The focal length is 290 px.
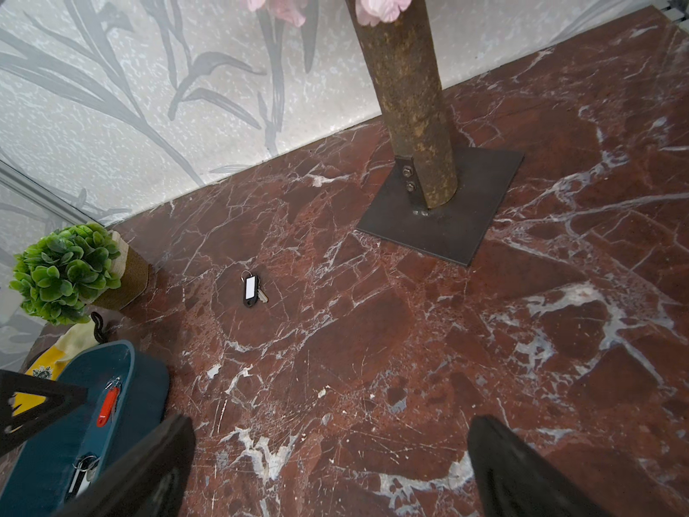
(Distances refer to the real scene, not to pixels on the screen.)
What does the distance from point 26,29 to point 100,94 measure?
107 millimetres

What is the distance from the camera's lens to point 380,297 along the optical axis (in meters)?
0.32

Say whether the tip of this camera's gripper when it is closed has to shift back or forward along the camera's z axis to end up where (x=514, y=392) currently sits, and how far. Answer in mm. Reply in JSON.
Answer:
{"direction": "forward", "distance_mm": 137}

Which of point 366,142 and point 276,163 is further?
point 276,163

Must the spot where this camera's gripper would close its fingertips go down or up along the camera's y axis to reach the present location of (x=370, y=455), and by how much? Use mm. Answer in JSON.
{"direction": "down", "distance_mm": 104}

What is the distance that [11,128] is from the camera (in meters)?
0.55

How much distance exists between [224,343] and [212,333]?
29 millimetres

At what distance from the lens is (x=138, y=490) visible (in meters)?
0.07

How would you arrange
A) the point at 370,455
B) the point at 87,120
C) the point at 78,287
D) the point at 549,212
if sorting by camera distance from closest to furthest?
the point at 370,455 → the point at 549,212 → the point at 78,287 → the point at 87,120

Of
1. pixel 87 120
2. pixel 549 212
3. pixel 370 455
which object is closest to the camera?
pixel 370 455

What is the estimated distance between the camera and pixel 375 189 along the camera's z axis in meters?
0.40

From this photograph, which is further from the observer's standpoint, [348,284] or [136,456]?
[348,284]

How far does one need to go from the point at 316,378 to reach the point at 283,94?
17.15 inches

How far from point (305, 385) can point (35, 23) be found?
2.091ft

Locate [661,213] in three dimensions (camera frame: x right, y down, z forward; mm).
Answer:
(262, -35, 255)

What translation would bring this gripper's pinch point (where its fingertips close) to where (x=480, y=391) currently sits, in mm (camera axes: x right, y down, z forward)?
(113, 49, 145)

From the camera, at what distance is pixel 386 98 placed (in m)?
0.24

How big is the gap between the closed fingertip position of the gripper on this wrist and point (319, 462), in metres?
0.20

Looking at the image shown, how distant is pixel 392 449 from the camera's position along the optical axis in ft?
0.80

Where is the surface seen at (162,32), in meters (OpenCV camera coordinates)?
(-0.278, -0.321, 0.428)

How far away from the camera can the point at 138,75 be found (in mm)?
476

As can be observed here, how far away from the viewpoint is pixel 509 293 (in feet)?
0.88

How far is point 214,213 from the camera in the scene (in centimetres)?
54.1

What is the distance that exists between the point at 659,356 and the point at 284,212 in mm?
419

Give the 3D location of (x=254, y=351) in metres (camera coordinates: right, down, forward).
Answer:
(-0.111, 0.106, 0.347)

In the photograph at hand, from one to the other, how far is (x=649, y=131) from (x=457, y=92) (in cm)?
21.7

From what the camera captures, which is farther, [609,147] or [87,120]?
[87,120]
